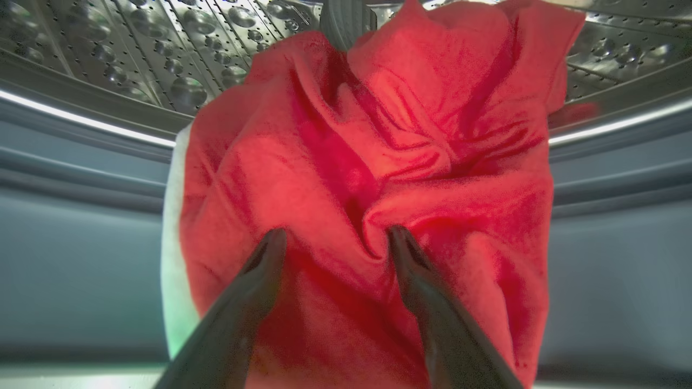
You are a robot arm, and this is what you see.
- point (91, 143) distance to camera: 104 mm
